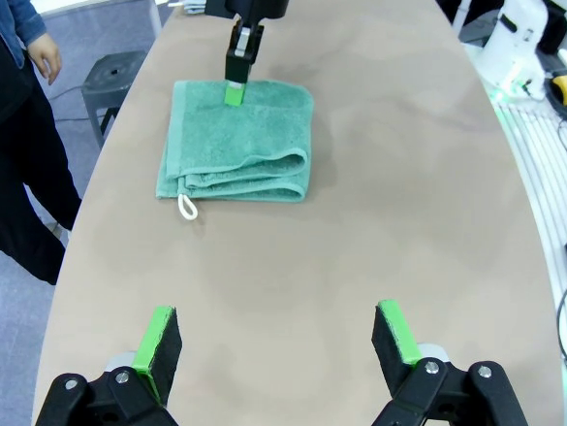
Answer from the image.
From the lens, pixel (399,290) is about 0.347 m away.
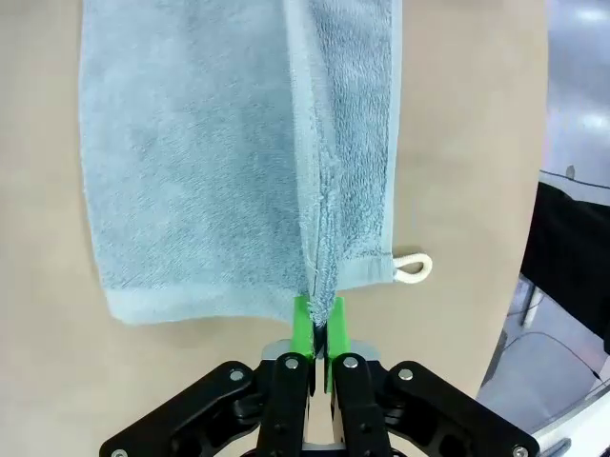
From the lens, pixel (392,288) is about 0.225 m away.
